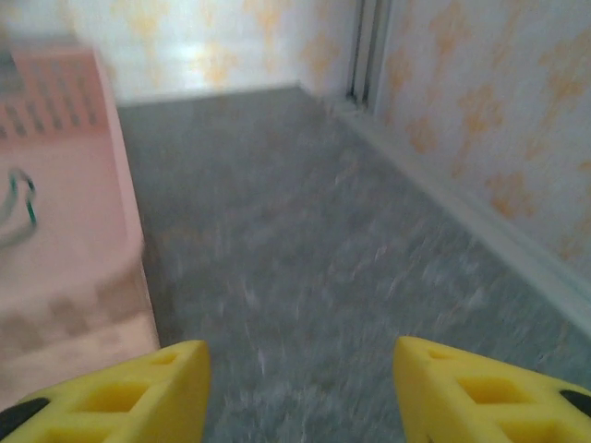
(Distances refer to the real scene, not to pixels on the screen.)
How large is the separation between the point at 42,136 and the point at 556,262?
0.454m

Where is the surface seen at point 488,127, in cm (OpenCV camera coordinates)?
(18.9, -9.1, 35.8)

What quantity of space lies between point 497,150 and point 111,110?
0.338 meters

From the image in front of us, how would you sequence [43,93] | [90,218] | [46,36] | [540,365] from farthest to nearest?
[46,36] → [43,93] → [90,218] → [540,365]

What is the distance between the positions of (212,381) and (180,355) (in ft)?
0.346

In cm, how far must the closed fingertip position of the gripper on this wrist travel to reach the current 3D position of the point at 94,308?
7.6

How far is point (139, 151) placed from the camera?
340 mm

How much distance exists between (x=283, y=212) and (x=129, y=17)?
11.54 inches

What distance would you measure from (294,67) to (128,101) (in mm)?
216

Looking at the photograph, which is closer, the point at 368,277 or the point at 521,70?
the point at 368,277

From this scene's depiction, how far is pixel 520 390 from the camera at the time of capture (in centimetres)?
6.5

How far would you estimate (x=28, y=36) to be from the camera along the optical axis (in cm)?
36.2

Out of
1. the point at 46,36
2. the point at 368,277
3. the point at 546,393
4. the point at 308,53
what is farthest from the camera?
the point at 308,53

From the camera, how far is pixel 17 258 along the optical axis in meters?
0.226

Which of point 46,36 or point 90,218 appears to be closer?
point 90,218

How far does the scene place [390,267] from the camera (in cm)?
23.5

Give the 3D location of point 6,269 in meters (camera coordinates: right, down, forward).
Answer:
(-0.180, 0.031, 0.219)

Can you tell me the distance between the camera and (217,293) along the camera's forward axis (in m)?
0.213

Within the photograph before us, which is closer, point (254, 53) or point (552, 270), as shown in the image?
point (552, 270)

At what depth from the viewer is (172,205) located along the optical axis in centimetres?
27.8

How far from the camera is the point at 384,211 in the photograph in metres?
0.281

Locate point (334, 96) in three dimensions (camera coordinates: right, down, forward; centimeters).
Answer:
(5.1, -17.7, 52.2)

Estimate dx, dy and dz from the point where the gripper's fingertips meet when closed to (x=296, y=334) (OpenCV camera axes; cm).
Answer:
(-0.2, 2.7, 10.1)

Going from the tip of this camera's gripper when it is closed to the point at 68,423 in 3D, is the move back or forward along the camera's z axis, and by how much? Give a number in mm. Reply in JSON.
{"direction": "back", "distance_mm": 35}

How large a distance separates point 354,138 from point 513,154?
0.152 m

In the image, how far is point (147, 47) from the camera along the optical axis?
40.7 centimetres

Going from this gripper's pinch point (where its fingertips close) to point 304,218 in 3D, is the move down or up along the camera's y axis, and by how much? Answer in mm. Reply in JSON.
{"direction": "up", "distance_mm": 35}
